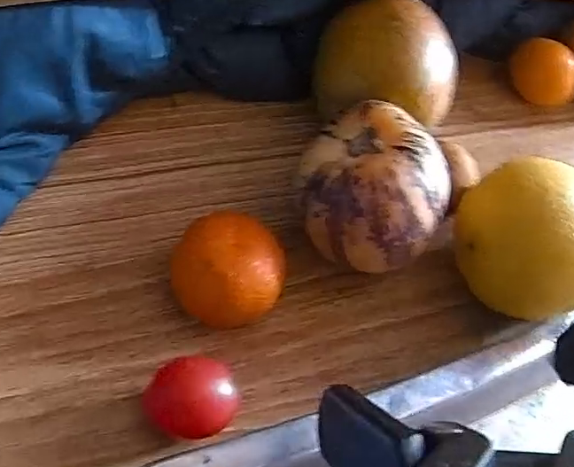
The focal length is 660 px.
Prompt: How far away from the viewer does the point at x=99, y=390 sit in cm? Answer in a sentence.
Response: The camera is separated from the point at x=99, y=390 by 17.4 cm.

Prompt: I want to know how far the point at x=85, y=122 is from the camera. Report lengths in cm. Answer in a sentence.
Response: The range from the camera to the point at x=85, y=122 is 20.7 cm.

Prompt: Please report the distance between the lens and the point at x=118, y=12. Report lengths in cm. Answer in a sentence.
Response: From where the picture was taken, the point at x=118, y=12 is about 19.2 cm away.

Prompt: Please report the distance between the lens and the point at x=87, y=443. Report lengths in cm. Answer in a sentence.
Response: The scene depth at the point at x=87, y=443 is 16.5 cm.

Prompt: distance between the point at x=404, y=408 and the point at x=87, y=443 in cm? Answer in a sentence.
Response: A straight line from the point at x=404, y=408 to the point at x=87, y=443 would be 8.9 cm long.

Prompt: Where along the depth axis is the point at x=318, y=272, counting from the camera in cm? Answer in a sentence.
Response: Relative to the camera, the point at x=318, y=272 sits at a depth of 21.7 cm.

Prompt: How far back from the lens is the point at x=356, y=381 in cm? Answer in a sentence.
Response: The distance between the lens and the point at x=356, y=381 is 20.0 cm.

